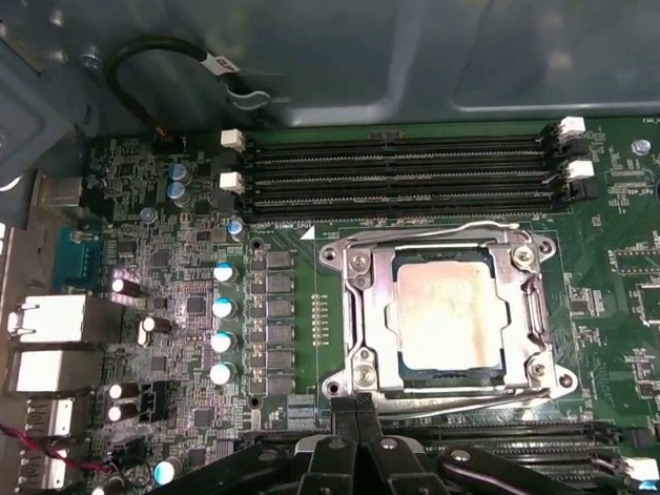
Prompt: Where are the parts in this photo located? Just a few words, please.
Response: Inside a metal computer case

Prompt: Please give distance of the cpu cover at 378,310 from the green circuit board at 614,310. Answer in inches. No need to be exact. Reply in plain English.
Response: About 4 in apart.

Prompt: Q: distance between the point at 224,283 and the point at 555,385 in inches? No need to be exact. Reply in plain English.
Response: Straight line: 6 in.

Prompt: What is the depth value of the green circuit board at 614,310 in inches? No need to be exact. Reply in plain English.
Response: I'd estimate 7 in.

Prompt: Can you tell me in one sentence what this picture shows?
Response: A robot gripper reaches over a green computer motherboard with a processor held in a metal frame, long black memory slots and rows of small components, all inside a metal case.

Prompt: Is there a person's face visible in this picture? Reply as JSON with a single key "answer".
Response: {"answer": "no"}

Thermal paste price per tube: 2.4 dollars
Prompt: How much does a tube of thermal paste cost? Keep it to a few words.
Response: 2.4 dollars

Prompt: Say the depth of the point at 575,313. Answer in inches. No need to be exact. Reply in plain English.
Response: The point at 575,313 sits about 7 in away.

